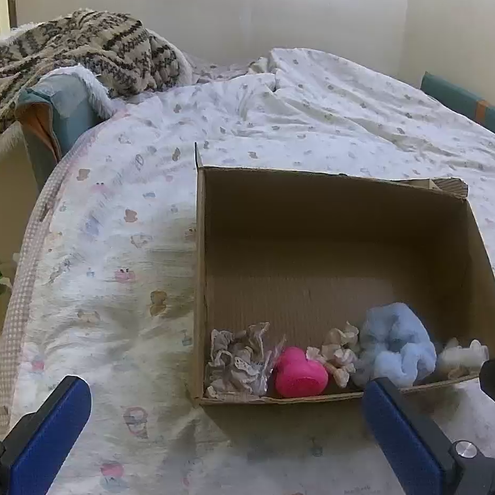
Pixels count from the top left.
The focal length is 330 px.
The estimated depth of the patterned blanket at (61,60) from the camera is 483 millimeters.
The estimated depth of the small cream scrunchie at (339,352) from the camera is 275 millimeters.
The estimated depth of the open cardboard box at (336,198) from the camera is 289 millimeters.
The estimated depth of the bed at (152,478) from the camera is 214 millimeters.
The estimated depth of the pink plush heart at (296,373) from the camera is 259 millimeters.
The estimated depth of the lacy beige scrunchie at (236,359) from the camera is 255 millimeters.
